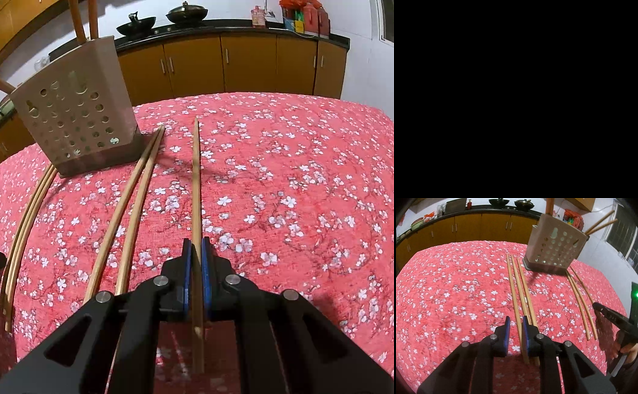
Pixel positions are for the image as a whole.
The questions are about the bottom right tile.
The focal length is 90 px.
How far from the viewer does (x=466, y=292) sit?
148 mm

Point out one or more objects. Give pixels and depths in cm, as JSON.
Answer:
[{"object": "beige perforated utensil holder", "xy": [555, 247], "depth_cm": 17.6}]

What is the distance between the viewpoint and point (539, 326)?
13.9 centimetres

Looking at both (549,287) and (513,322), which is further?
(549,287)

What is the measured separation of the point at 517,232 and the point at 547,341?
4.546 ft

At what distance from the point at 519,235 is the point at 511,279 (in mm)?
1271

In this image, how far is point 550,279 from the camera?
220mm

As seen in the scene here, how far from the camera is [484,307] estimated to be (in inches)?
5.50

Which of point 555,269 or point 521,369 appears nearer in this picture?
point 521,369

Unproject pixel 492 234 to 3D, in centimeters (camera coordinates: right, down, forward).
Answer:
(-33.9, -85.6, 104.0)

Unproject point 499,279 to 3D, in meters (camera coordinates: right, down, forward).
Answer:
(-0.036, -0.035, 0.184)

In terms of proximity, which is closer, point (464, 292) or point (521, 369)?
point (521, 369)

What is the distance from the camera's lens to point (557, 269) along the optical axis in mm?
234

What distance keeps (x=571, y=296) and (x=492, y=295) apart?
0.591 ft

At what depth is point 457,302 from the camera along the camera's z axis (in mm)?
132

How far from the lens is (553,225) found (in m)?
0.128

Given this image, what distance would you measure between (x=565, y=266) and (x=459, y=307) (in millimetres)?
271

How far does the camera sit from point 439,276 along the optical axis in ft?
0.509
